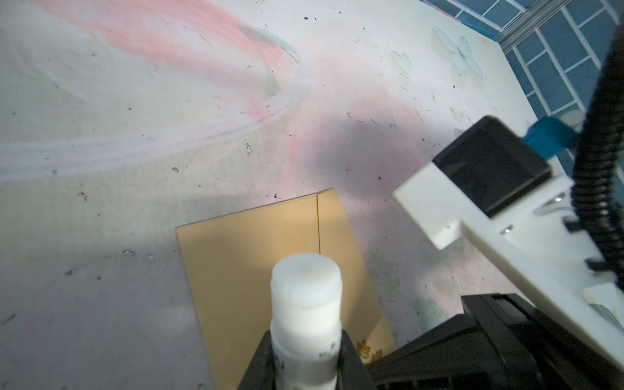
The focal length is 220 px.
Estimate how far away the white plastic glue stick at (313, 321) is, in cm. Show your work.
True span ≈ 2.2 cm
Opposite edges: (271, 321), (340, 321)
Span in the image = 340 - 271 = 69 px
Depth = focal length · true span / span in the image = 220 · 2.2 / 69 = 7.0 cm
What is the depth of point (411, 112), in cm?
25.6
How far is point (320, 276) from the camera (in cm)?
6.7
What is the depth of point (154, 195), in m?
0.12
